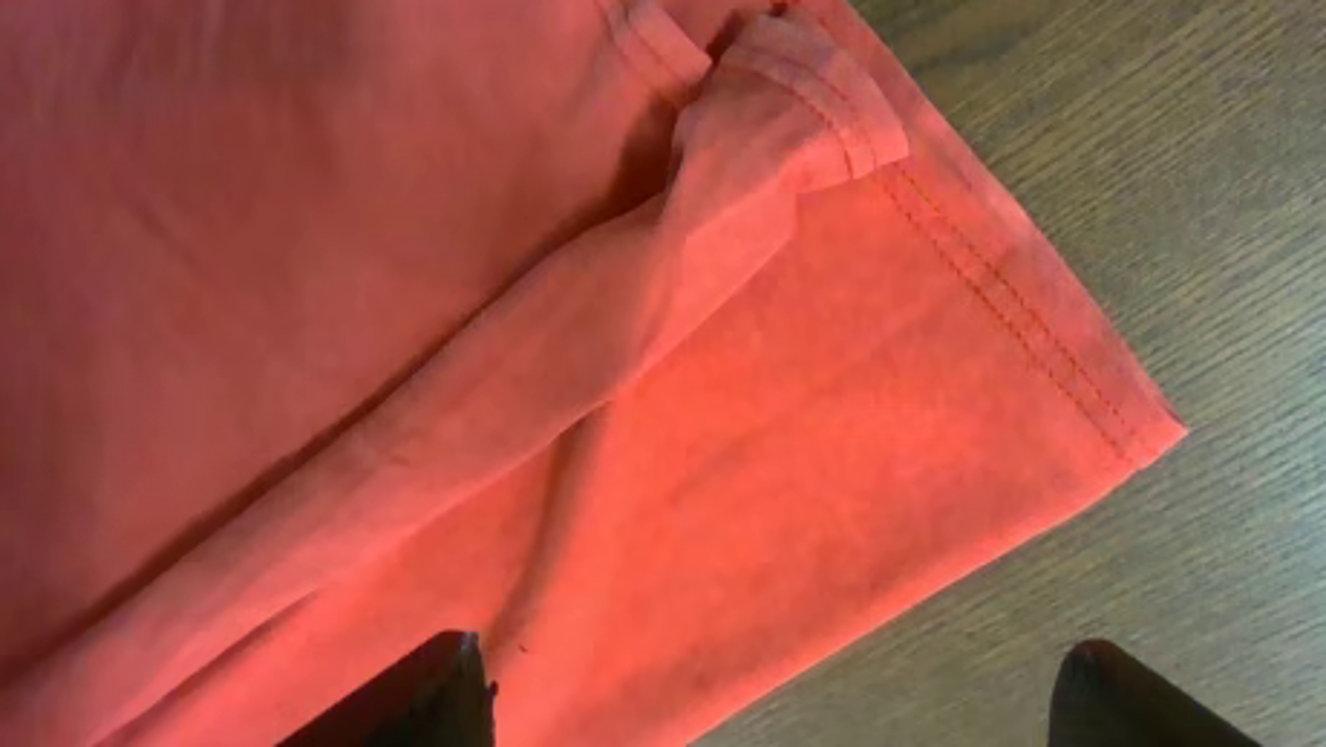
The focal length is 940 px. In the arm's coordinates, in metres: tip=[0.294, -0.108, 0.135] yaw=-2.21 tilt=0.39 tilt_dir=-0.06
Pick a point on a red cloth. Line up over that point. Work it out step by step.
Red cloth: at (436, 310)
Going straight down, the gripper lands at: (895, 423)
Error right in the picture ≈ -0.126 m
Error up in the picture ≈ 0.025 m
Picture right, in the arm's axes = (cos(yaw), sin(yaw)) = (cos(-2.21), sin(-2.21)) = (-0.597, -0.803)
Picture up, in the arm's axes = (-sin(yaw), cos(yaw)) = (0.803, -0.597)
Move = error right × picture right + error up × picture up = -0.126 × (-0.597, -0.803) + 0.025 × (0.803, -0.597) = (0.095, 0.086) m
New position = tip + move = (0.294, -0.108) + (0.095, 0.086) = (0.389, -0.022) m
Length of the move = √(0.095² + 0.086²) = 0.128 m
Lined up before the move (within 0.02 m)? 0.128 ≥ 0.02, so no
